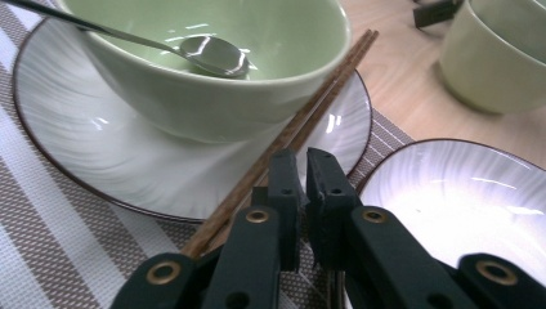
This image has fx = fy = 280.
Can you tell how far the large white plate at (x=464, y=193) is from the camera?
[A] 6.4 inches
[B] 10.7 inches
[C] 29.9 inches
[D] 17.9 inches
A

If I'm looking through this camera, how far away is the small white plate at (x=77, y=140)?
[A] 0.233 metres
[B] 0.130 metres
B

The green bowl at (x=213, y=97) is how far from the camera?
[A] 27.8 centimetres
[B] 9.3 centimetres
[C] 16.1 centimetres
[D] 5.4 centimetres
B

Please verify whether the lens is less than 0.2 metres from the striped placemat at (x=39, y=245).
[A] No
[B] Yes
B

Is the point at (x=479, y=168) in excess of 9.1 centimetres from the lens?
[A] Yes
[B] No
A

